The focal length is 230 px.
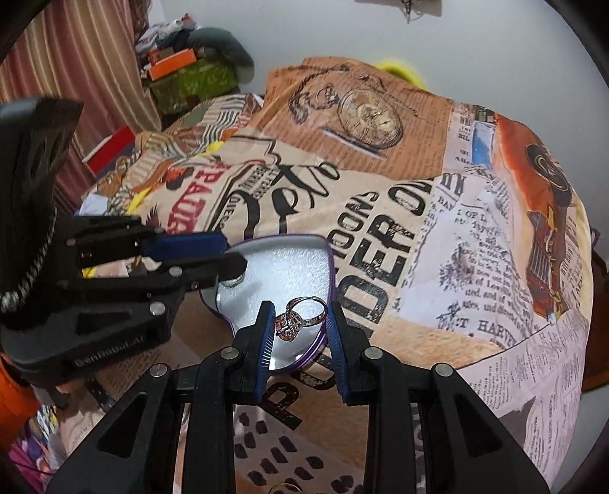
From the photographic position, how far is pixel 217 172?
0.829 ft

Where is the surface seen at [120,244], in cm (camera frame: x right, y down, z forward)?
(-10.9, -0.4, 11.6)

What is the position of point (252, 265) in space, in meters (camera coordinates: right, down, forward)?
(-0.034, 0.011, 0.179)

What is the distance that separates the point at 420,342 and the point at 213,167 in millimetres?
280

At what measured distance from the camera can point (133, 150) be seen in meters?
0.706

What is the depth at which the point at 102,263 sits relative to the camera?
0.110 meters

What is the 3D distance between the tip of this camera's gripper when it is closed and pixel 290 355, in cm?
2.6

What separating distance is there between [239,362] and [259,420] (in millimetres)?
79

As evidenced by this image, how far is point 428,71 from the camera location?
744 millimetres

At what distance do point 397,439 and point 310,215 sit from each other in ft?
0.610

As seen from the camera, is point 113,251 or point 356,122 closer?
point 113,251

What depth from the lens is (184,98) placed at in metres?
1.072

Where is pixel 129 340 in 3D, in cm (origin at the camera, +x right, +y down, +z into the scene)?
(-6.2, 3.3, 6.7)

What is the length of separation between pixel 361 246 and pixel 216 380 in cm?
15.7

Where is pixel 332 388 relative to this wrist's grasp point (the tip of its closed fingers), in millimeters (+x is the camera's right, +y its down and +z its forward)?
(22, 51, 0)

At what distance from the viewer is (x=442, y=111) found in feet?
1.348

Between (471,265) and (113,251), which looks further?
(471,265)

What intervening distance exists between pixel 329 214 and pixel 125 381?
0.240 metres

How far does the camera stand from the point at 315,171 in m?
0.292

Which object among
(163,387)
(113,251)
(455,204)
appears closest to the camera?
(163,387)

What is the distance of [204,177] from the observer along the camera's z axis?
0.251 metres

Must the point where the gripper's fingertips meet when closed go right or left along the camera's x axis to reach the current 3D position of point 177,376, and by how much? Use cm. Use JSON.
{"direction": "left", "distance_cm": 4.2}

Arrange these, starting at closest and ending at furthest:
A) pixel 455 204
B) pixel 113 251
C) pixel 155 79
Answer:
pixel 113 251 → pixel 455 204 → pixel 155 79

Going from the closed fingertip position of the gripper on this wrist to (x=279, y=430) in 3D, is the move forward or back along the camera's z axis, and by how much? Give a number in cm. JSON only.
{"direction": "back", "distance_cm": 2.2}

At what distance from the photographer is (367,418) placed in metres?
0.104

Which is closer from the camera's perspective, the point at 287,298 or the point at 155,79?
the point at 287,298

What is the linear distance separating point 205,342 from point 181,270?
0.294 ft
